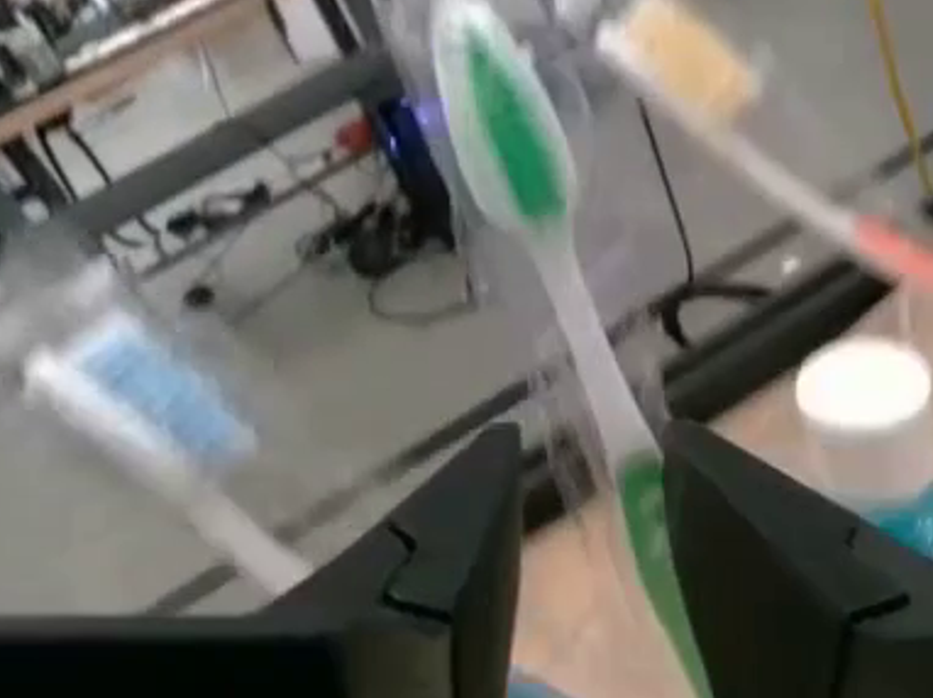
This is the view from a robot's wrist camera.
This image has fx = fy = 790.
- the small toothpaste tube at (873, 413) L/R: right
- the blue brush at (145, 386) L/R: left
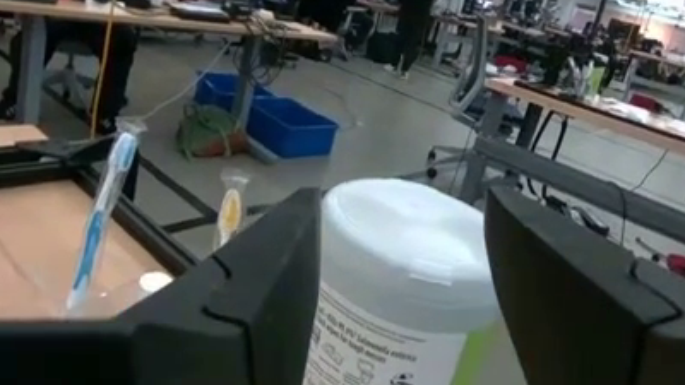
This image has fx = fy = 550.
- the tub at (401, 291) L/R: right
